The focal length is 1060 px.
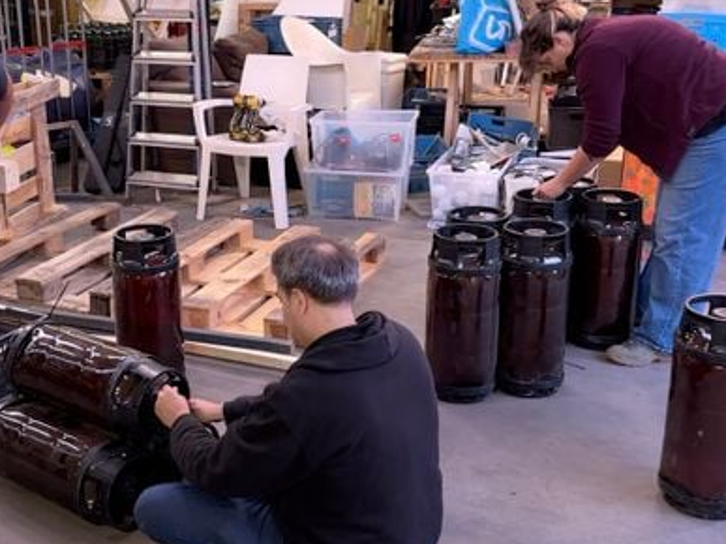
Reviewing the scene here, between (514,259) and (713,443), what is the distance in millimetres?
957

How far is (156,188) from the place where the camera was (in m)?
6.33

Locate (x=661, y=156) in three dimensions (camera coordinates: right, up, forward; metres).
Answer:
(1.03, 0.41, 3.87)

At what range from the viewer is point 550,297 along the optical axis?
3.70 meters

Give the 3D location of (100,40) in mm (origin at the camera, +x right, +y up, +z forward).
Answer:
(-2077, 1840, 8209)

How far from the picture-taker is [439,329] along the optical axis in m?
3.64

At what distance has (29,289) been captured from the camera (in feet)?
14.7

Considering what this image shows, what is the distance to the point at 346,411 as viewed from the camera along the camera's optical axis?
2.22m

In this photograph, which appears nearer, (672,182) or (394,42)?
(672,182)

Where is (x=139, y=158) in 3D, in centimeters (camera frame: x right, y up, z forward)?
(-138, 71, 647)

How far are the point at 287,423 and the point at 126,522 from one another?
2.87 ft

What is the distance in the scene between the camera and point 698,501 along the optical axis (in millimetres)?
3068

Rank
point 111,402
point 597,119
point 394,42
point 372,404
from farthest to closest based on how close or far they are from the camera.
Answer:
1. point 394,42
2. point 597,119
3. point 111,402
4. point 372,404

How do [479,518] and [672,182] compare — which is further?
[672,182]

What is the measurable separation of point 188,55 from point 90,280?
1.87 metres

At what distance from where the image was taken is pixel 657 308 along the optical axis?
4.09m

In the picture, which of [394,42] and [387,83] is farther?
[394,42]

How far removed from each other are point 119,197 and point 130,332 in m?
3.02

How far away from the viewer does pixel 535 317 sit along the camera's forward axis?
12.2ft

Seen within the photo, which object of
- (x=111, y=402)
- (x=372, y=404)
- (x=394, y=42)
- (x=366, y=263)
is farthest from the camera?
(x=394, y=42)

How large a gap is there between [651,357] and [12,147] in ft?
10.3

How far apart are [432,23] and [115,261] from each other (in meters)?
5.67

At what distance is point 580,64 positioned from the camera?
12.2 feet
